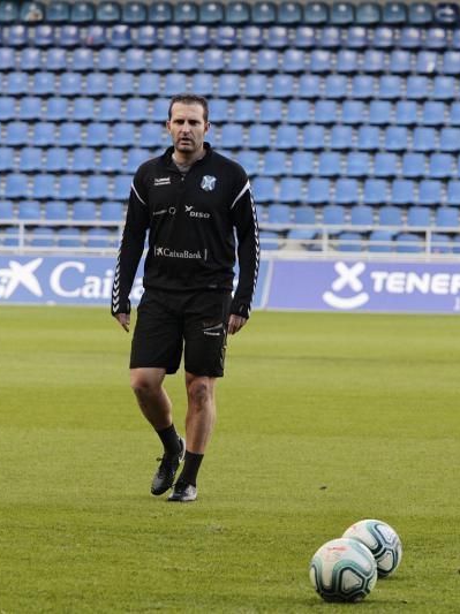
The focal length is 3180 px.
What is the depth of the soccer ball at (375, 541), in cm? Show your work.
Edge pixels: (354, 522), (396, 570)
Actual span ≈ 26.5 cm
Span in pixels = √((396 − 354)² + (570 − 522)²) = 64 px
Depth = focal length × actual span / span in pixels = 3180 × 26.5 / 64 = 1316.7 cm
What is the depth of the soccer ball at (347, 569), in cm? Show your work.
Edge pixels: (309, 570), (377, 570)
Actual span ≈ 26.6 cm
Span in pixels = 377 − 309 = 68 px
Depth = focal length × actual span / span in pixels = 3180 × 26.6 / 68 = 1243.9 cm
